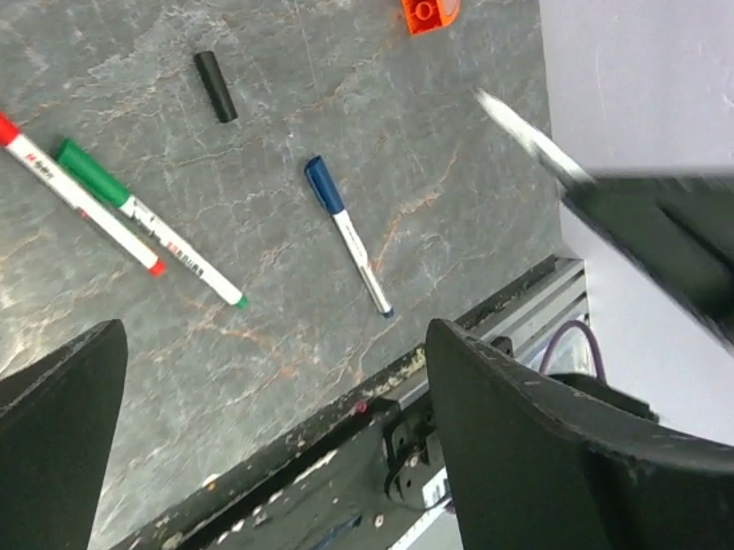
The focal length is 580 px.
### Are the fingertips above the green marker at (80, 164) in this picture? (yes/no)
No.

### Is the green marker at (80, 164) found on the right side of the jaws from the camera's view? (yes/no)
No.

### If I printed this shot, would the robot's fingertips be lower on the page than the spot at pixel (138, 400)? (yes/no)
No.

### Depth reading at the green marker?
28.3 centimetres.

